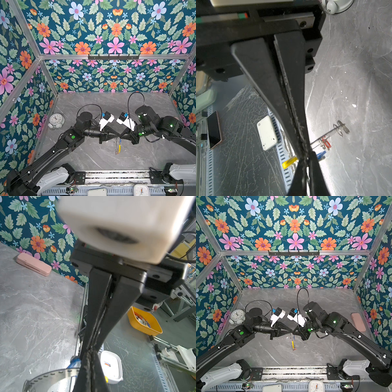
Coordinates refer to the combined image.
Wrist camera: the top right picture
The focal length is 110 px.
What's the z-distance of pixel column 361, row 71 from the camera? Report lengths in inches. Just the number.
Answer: 14.1
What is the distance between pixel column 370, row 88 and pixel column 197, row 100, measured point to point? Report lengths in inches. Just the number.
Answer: 33.7
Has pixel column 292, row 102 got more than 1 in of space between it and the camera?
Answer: Yes.
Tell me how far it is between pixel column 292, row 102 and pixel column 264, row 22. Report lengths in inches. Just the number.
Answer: 2.0
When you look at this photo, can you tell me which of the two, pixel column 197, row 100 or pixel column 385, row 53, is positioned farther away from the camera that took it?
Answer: pixel column 197, row 100
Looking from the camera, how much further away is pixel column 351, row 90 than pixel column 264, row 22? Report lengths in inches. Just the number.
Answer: 11.2
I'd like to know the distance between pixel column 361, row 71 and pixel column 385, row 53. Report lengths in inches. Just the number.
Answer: 3.7
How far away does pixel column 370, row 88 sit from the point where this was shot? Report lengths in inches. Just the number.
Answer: 13.0
